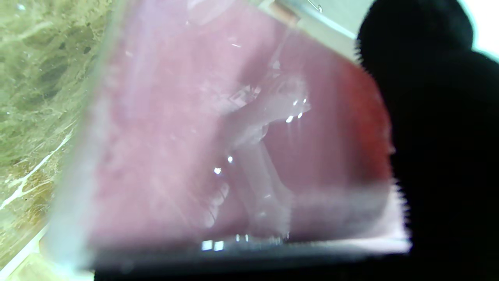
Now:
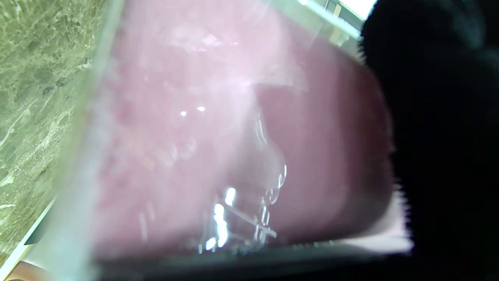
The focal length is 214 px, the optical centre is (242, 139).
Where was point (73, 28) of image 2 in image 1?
out of view
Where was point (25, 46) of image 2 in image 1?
out of view
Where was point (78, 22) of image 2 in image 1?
out of view
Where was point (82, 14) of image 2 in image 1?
out of view
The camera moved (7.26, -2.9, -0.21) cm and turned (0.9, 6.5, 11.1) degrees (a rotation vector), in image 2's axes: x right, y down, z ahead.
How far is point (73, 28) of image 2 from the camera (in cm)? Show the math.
Match in image 1: out of view, so can't triangulate
Depth by eye ≈ 20.9 cm
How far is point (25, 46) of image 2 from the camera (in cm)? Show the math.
Match in image 1: out of view, so can't triangulate
Depth by eye ≈ 17.3 cm
